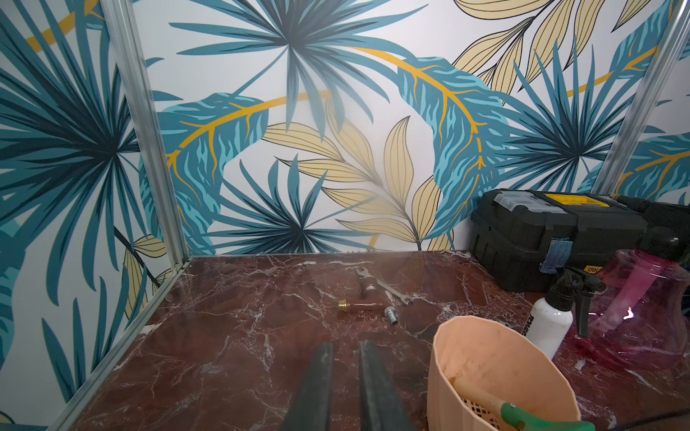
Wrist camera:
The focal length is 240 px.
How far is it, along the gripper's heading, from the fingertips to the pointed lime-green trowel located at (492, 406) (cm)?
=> 8.9 cm
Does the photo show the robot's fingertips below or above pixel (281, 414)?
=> above
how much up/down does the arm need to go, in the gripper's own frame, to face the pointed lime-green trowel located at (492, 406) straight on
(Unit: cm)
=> 21.6 cm down
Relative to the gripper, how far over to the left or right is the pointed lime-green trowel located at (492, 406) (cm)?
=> 16.7 cm right
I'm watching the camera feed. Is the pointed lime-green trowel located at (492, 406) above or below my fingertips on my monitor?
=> below
